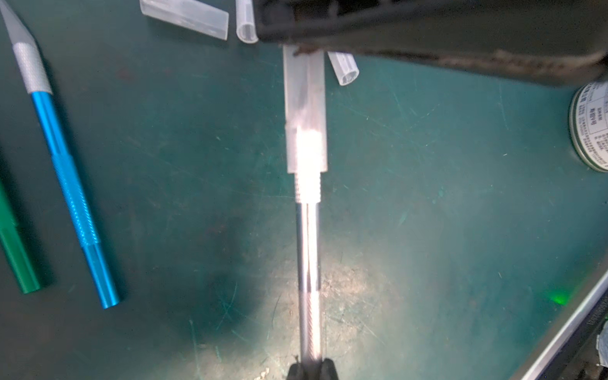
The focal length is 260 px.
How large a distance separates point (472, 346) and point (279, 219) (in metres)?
0.158

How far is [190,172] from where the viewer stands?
0.444 ft

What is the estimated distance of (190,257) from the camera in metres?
0.131

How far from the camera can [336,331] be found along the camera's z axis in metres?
0.146

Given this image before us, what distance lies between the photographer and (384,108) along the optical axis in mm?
169

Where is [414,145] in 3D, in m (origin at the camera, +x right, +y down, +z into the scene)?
(0.073, -0.026, 0.172)

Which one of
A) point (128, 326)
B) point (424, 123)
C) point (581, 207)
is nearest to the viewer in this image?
point (128, 326)

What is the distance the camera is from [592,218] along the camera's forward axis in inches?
8.33

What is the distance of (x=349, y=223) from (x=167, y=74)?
122 millimetres

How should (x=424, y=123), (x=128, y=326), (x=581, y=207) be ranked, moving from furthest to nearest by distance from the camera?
(x=581, y=207), (x=424, y=123), (x=128, y=326)

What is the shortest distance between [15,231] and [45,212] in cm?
1.2

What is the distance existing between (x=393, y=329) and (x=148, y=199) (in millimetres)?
155

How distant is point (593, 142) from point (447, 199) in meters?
0.136

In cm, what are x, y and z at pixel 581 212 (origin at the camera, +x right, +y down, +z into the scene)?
(23.1, 1.7, 20.9)

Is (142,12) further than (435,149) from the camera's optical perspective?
No

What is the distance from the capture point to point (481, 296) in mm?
175

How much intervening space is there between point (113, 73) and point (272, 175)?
0.088 m

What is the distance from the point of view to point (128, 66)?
0.134 meters

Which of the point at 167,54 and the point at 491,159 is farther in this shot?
the point at 491,159

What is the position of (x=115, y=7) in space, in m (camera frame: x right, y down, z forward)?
(-0.091, -0.082, 0.136)

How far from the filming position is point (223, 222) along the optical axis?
0.137 m

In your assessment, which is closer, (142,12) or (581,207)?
(142,12)

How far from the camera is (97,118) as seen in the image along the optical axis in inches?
5.04
